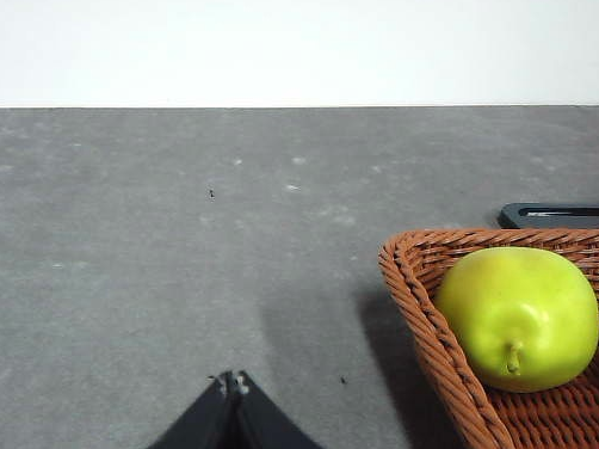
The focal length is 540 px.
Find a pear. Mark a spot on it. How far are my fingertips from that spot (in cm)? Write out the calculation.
Where the fingertips would meet: at (233, 389), depth ≈ 13.3 cm
Pear: at (519, 317), depth ≈ 23.6 cm
Forward = object depth − fingertip depth = 23.6 − 13.3 = 10.3 cm
Right of the fingertips ≈ 12.4 cm
Down from the fingertips ≈ -1.1 cm
Straight-line distance = √(forward² + right² + down²) = √(10.3² + 12.4² + (-1.1)²) = 16.2 cm
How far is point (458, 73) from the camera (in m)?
0.73
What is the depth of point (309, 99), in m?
0.74
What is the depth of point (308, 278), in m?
0.39
